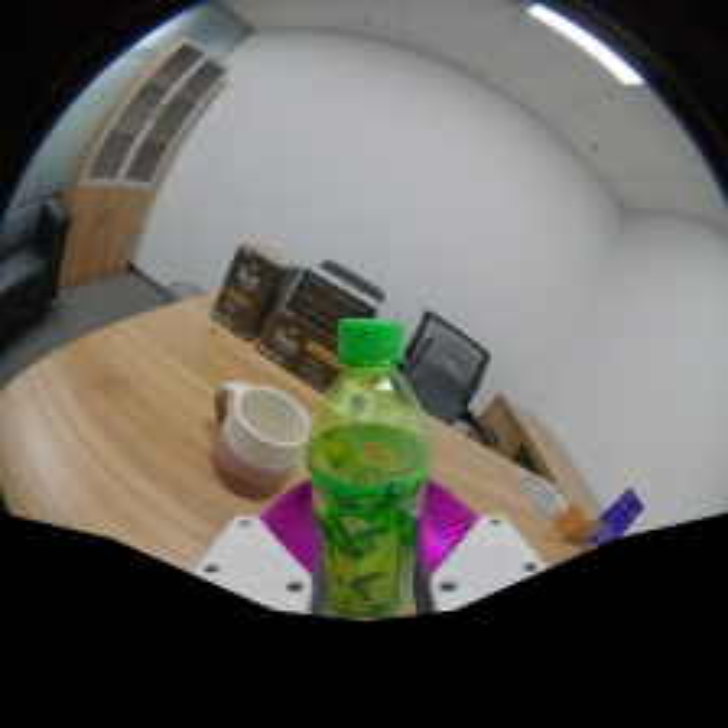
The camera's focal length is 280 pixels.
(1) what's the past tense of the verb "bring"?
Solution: brought
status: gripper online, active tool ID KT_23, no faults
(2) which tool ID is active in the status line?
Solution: KT_23
(3) Could you tell me how far apart the dark box at (x=255, y=294) and pixel (x=290, y=193) really are, in m? Use a full sentence.
Solution: As the crow flies, the dark box at (x=255, y=294) to pixel (x=290, y=193) is 1.42 m.
(4) Depth check: is pixel (x=290, y=193) in front of pixel (x=355, y=352) from the camera's point of view?
Solution: No
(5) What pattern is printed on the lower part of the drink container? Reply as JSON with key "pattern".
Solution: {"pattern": "leaves"}
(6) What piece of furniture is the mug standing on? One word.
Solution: table
(7) Pixel (x=235, y=242) — depth, in m? Use a full sentence.
Solution: Judging by eye, pixel (x=235, y=242) is 1.60 m from the camera.
(8) I'm trying to figure out if the dark box at (x=255, y=294) or pixel (x=128, y=401) is closer to the camera. Which? Use a full sentence.
Solution: Between the dark box at (x=255, y=294) and pixel (x=128, y=401), the lens is nearest to pixel (x=128, y=401).
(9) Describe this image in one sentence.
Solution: A gripper with magenta ribbed pads is at a green-capped drink bottle, with a mug and dark boxes on a wooden table in an office.
